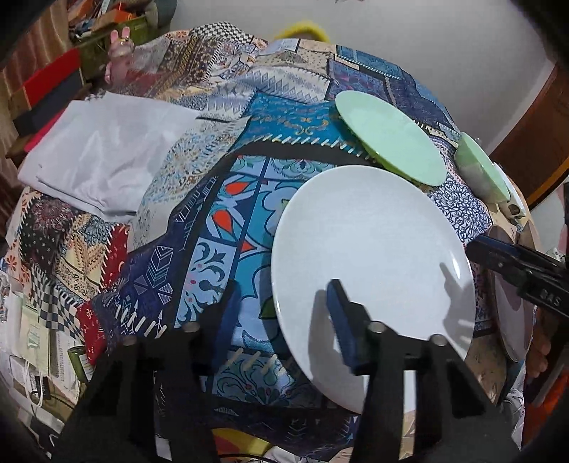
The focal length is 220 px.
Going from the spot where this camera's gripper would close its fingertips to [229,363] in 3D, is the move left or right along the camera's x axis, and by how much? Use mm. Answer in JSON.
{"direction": "left", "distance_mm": 30}

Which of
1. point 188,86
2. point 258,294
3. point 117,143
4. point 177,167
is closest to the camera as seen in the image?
point 258,294

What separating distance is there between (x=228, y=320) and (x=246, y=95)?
1.351 ft

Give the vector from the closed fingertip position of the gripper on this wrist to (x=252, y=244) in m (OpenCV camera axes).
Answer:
(-0.021, -0.026, 0.011)

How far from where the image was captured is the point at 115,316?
116 mm

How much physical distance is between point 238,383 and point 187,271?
73 mm

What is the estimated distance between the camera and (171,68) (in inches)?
19.18

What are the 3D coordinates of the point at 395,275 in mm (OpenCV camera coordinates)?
(81, 33, 144)

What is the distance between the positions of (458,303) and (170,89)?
663 millimetres

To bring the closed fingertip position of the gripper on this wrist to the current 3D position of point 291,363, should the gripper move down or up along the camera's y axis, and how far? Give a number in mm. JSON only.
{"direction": "down", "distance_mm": 40}

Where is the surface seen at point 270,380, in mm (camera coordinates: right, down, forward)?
(-8, 81, 98)

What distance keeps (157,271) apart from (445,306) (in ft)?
0.732

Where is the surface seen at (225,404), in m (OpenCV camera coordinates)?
(-0.033, 0.095, 0.088)

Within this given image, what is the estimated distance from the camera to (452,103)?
45.53 inches

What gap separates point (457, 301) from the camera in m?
0.141

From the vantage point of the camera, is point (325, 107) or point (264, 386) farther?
point (325, 107)

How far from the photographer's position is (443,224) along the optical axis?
170 millimetres

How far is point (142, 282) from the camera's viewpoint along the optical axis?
0.405ft

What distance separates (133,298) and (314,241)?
129mm

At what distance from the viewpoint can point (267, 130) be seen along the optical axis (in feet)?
0.753

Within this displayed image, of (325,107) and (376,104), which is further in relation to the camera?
(376,104)

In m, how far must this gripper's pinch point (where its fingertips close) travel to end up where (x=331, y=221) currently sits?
0.052

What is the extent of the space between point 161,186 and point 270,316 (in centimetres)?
20.0

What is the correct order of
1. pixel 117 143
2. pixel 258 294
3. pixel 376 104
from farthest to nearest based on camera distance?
pixel 117 143 → pixel 376 104 → pixel 258 294

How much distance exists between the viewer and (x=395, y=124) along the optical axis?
27.2 cm

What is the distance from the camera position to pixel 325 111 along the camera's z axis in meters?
0.239

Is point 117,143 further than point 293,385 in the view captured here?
Yes
